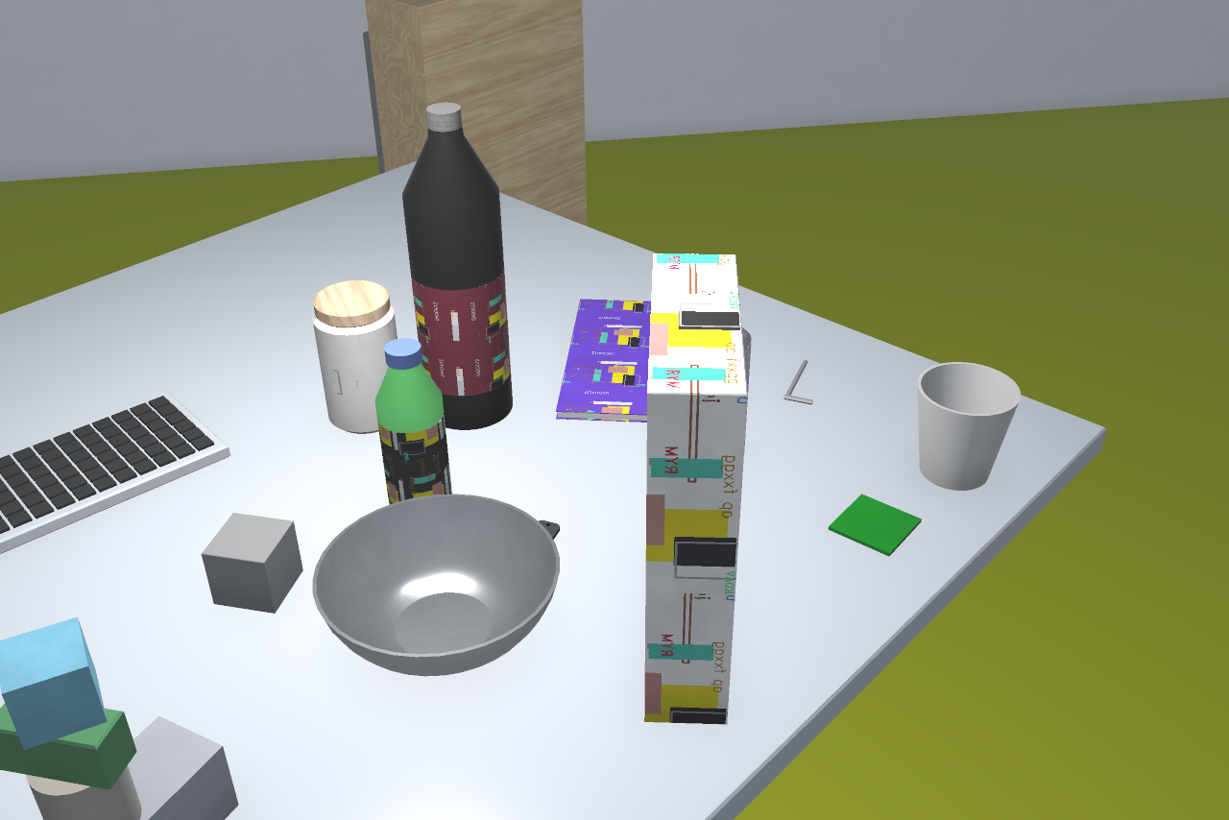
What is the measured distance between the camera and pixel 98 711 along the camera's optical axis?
68.3 cm

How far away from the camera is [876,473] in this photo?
1135mm

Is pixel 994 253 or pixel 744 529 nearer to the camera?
pixel 744 529

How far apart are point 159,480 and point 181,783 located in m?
0.419

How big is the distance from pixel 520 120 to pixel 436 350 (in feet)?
5.951

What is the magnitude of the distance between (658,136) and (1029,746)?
2506 mm

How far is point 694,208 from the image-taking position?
11.088 ft

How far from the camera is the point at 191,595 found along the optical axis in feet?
3.287

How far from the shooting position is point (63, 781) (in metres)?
0.698

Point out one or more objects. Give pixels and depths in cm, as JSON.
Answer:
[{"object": "cup", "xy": [960, 436], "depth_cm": 107.0}, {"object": "tile", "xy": [875, 524], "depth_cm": 106.7}]

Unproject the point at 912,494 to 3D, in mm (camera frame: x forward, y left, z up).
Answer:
(1108, -271, -77)

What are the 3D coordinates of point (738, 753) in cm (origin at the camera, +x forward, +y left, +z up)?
(86.0, -8.8, -24.2)

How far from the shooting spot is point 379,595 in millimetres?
981

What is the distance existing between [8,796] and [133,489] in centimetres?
33.6

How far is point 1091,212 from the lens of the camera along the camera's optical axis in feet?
10.954

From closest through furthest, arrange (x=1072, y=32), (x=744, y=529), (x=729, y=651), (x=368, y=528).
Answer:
1. (x=729, y=651)
2. (x=368, y=528)
3. (x=744, y=529)
4. (x=1072, y=32)

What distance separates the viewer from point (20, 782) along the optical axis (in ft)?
2.768

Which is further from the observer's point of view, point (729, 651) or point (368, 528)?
point (368, 528)
